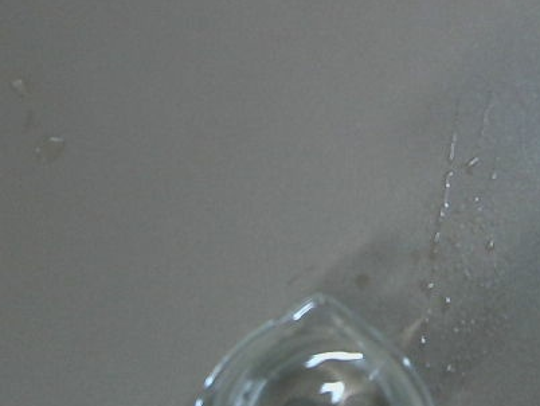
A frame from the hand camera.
the depth at point 427,105? Give it in inches.
8.1
the depth at point 333,129? Give it in inches.
8.2
the depth at point 22,234? Give it in inches.
8.3
the depth at point 85,12? Give it in inches.
9.1
the depth at point 443,319? Give it in inches.
7.4
the depth at point 349,292? Give it in inches.
7.6
Quick one: depth of point 417,257? Give it in inches.
7.6
